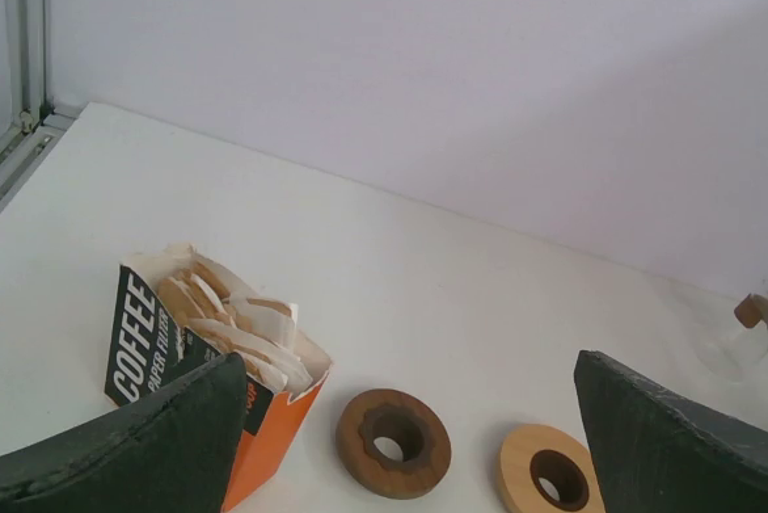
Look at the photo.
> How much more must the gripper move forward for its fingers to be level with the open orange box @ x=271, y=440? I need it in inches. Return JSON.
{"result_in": 3.1}
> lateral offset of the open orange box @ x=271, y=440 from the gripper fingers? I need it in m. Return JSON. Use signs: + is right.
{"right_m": -0.092}
